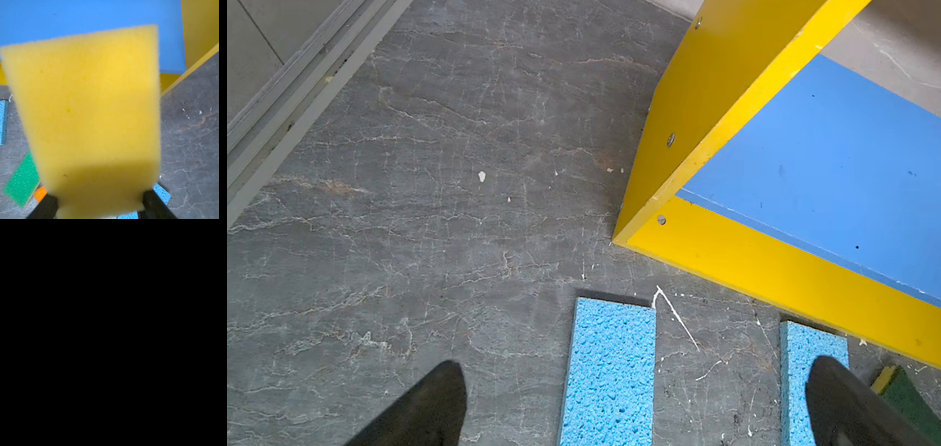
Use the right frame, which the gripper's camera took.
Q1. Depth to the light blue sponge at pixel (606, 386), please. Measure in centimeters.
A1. 32.9 cm

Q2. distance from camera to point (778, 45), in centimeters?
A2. 13.4 cm

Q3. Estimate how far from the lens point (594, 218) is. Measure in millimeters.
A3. 384 mm

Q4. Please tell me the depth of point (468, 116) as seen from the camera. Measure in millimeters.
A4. 392 mm

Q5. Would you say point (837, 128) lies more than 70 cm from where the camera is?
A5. no

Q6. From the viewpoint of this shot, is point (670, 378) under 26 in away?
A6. yes

